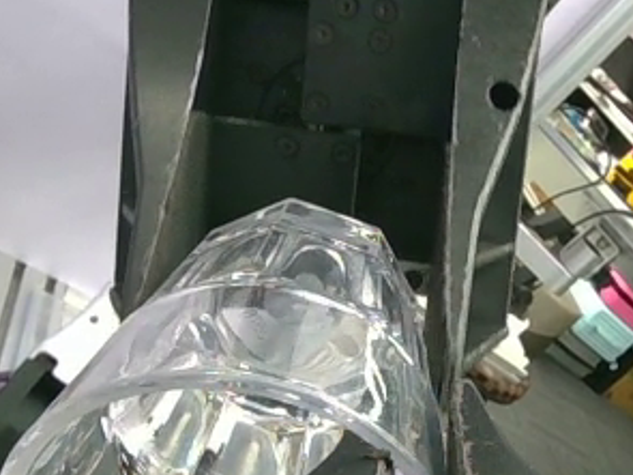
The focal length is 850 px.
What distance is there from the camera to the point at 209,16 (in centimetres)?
20.6

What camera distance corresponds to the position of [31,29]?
671mm

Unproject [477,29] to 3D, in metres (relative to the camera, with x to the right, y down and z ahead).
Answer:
(0.038, -0.049, 0.201)

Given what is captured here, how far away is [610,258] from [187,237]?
0.77 m

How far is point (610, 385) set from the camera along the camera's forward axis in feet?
14.87

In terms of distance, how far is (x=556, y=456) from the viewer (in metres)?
3.47

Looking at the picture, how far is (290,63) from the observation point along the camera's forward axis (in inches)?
9.06

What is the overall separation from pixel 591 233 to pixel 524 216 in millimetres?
79

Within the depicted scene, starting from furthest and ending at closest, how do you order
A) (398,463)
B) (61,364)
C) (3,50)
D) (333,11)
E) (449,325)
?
(3,50) → (61,364) → (333,11) → (449,325) → (398,463)

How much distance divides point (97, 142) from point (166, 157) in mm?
569

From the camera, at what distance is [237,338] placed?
0.12 meters

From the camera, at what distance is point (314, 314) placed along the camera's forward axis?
0.414ft

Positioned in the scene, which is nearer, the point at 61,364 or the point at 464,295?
the point at 464,295

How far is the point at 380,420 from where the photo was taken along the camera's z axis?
4.65 inches

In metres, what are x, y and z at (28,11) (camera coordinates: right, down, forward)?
(-0.207, -0.163, 0.664)

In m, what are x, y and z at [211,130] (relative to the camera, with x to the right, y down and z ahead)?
(-0.025, -0.026, 0.215)

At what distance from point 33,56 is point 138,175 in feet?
1.79

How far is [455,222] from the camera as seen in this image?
17.6 cm

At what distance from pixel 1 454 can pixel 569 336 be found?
171.18 inches

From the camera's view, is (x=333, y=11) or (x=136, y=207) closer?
(x=136, y=207)

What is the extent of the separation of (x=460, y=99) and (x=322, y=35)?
45 millimetres

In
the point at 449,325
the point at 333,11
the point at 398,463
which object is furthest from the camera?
the point at 333,11

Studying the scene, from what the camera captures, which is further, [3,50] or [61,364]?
[3,50]
